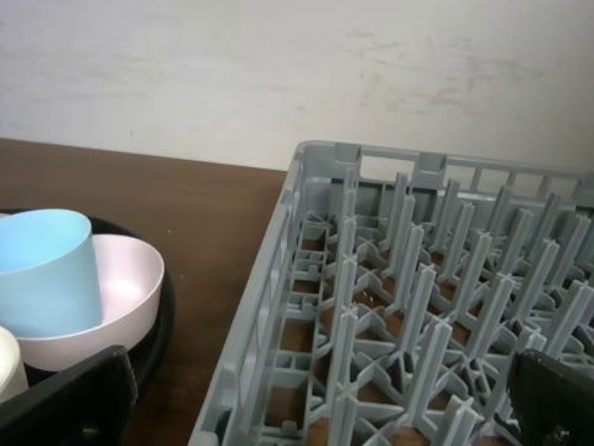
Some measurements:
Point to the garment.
garment not visible
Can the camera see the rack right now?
yes
